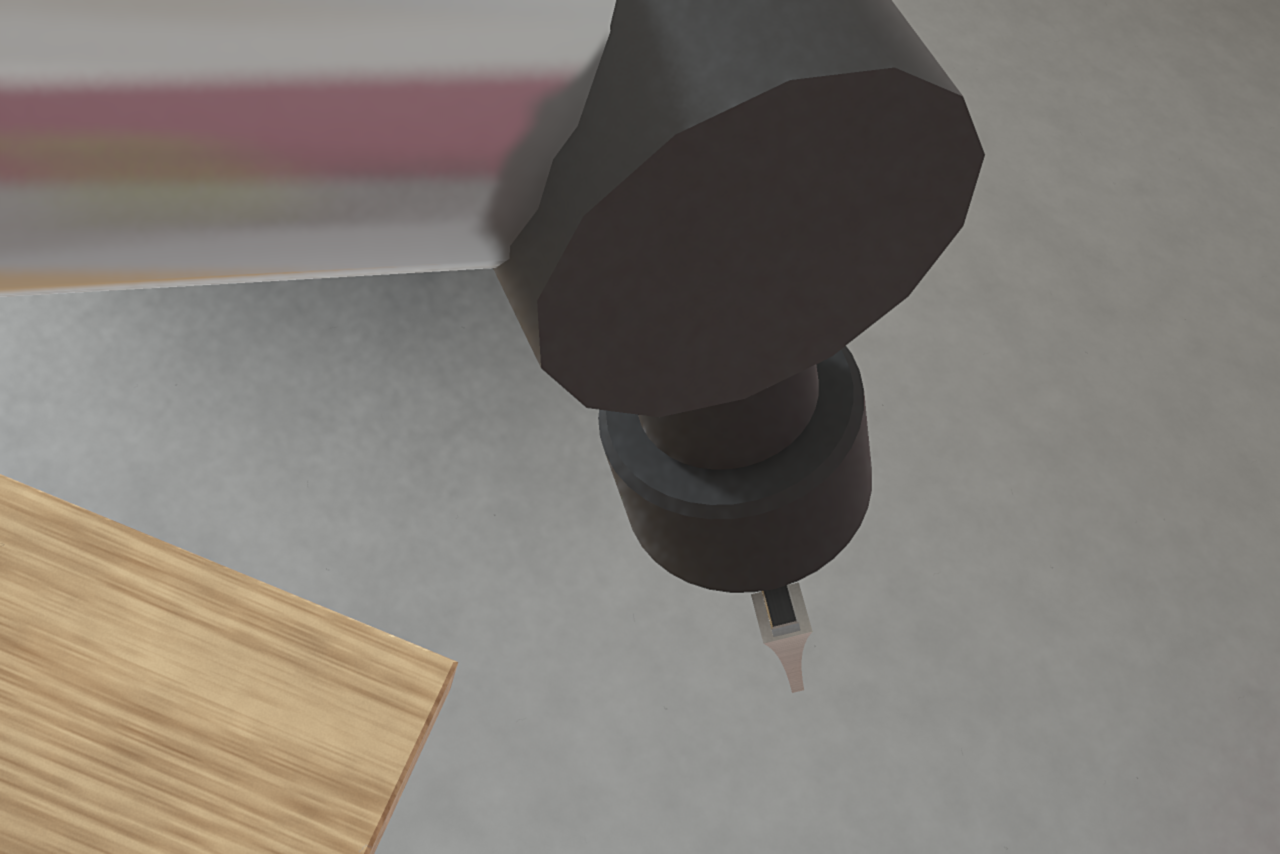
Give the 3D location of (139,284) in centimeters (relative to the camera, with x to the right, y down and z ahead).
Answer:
(-8.8, -2.5, 27.1)

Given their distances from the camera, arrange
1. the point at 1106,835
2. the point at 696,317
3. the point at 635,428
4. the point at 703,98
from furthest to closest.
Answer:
the point at 1106,835 > the point at 635,428 > the point at 696,317 > the point at 703,98

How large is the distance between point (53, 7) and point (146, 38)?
1.4 cm

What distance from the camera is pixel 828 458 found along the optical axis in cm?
42.4

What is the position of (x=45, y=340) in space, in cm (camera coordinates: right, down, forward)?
(-65.6, -9.5, 169.3)

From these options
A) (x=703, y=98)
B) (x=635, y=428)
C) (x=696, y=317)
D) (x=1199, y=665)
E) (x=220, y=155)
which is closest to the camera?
(x=220, y=155)

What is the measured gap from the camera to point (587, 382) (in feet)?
1.066

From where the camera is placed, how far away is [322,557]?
5.278ft

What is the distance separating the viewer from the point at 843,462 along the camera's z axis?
0.427 m

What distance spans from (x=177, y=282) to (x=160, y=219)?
0.029 m

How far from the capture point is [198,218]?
0.826ft

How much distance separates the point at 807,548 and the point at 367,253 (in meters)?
0.201

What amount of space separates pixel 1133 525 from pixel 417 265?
174.6 centimetres

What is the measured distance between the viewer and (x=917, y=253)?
338 mm

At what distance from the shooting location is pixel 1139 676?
176.7 cm

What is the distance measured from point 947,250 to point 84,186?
6.509 feet

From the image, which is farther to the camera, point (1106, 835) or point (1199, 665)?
point (1199, 665)

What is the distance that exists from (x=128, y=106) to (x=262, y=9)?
0.089 ft

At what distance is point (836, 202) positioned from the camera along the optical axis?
0.309 meters

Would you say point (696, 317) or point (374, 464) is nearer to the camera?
point (696, 317)

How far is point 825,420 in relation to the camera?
431mm

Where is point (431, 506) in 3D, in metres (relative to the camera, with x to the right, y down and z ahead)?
(-0.228, 0.087, 1.680)
